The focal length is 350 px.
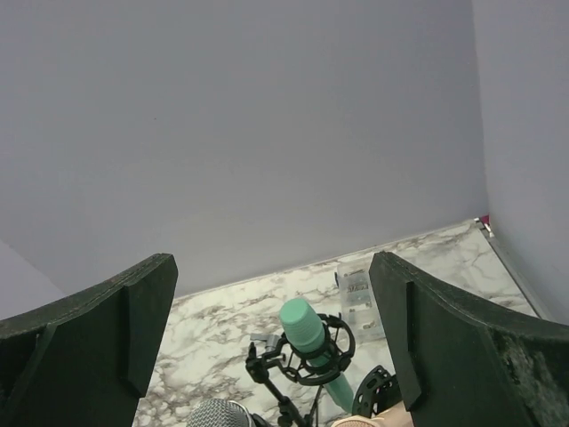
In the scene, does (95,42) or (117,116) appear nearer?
(95,42)

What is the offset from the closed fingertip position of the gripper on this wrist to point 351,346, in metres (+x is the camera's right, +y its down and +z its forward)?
(0.084, 0.138, 0.269)

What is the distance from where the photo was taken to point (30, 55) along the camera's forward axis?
0.649 m

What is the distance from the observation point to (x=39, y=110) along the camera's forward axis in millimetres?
711

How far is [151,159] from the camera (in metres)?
0.777

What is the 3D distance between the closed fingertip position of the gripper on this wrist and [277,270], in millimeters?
834

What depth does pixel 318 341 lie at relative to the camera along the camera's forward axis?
406 mm

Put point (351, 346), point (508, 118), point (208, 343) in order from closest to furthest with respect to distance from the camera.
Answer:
point (351, 346) < point (508, 118) < point (208, 343)

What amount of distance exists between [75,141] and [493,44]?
834 millimetres

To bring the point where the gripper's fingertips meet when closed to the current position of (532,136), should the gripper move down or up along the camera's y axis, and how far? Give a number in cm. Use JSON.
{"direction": "up", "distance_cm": 14.4}

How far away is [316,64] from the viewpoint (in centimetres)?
65.1

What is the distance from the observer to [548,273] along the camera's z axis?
0.627 m

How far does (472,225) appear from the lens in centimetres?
83.7

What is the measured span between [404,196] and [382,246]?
5.89 inches

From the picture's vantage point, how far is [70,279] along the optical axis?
1.009 metres

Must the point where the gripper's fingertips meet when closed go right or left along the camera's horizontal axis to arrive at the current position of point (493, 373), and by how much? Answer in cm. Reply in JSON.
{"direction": "right", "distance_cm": 4.3}

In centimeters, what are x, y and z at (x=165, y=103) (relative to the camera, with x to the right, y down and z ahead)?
(-24.4, -22.5, 70.0)

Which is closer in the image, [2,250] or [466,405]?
[466,405]

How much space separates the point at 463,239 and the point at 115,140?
0.818 m

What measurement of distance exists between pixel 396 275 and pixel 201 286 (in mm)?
963

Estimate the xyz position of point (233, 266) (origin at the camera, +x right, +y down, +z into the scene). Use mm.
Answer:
(-148, 141, 970)

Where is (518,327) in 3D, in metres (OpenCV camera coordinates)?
(0.045, 0.022, 0.067)

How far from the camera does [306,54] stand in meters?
0.641

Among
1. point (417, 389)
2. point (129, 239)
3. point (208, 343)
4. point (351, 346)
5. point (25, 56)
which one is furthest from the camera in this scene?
point (129, 239)

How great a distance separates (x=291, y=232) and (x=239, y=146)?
10.38 inches

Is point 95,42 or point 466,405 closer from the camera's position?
point 466,405

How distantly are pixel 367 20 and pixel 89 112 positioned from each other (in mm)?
573
